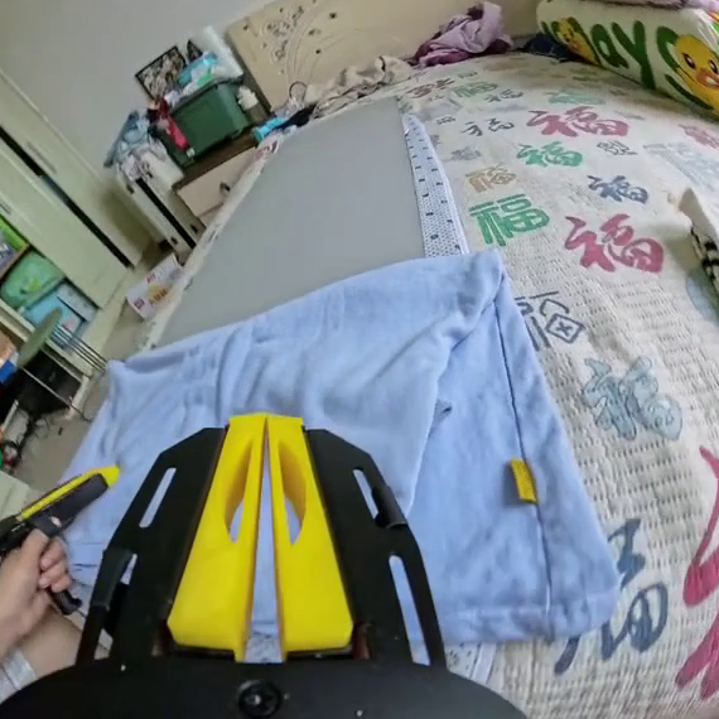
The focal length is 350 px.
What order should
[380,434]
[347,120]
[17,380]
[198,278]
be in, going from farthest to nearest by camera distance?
1. [17,380]
2. [347,120]
3. [198,278]
4. [380,434]

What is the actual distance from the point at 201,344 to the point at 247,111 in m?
2.285

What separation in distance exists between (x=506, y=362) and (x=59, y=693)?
1.296ft

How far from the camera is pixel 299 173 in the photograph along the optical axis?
1039 millimetres

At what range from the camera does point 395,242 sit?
22.49 inches

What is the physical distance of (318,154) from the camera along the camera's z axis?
112.0 centimetres

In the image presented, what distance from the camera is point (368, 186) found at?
76.6 cm

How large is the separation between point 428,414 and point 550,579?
16.3cm

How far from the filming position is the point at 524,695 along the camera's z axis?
17.3 centimetres

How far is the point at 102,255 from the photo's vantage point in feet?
8.243

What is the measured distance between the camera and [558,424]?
308 mm

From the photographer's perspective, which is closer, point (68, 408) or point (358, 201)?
point (358, 201)

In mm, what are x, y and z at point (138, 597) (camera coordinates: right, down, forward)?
(-40, 45, 48)

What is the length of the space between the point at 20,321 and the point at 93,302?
2.308 ft

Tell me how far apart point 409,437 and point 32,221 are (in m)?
3.154

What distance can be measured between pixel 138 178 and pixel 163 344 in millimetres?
2099

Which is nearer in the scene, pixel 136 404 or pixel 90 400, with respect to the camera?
pixel 136 404

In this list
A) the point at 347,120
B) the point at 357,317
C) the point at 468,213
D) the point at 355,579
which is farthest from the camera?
the point at 347,120

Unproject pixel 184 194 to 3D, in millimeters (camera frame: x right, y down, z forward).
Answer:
(-1069, -1129, 2046)

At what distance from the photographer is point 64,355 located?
2037 millimetres

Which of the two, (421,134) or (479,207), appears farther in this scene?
(421,134)

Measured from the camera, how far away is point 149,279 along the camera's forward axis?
7.364ft

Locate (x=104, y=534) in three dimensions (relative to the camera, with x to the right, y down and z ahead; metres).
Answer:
(-0.322, 0.219, 0.336)
